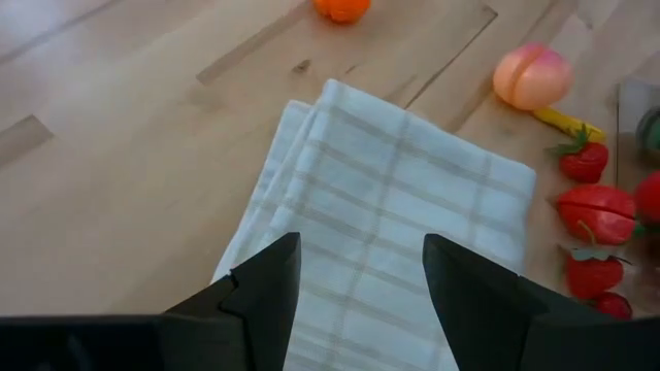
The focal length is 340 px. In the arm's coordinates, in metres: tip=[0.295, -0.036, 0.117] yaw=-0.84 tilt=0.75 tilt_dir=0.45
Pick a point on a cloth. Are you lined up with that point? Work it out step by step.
Cloth: at (392, 227)
Where the gripper would land, going straight down: (311, 277)
Gap right in the picture: about 0.050 m
Gap up in the picture: about 0.032 m
Picture right, in the arm's axes = (cos(yaw), sin(yaw)) = (cos(-0.84), sin(-0.84)) = (0.667, -0.745)
Picture up, in the arm's axes = (-sin(yaw), cos(yaw)) = (0.745, 0.667)
Move = gap right * picture right + gap up * picture up = 0.050 * (0.667, -0.745) + 0.032 * (0.745, 0.667) = (0.057, -0.016) m
New position = tip + move = (0.295, -0.036) + (0.057, -0.016) = (0.352, -0.052) m
Length of the move = sqrt(0.057^2 + (-0.016)^2) = 0.059 m
Lined up (within 0.02 m)? 0.059 >= 0.02, so no
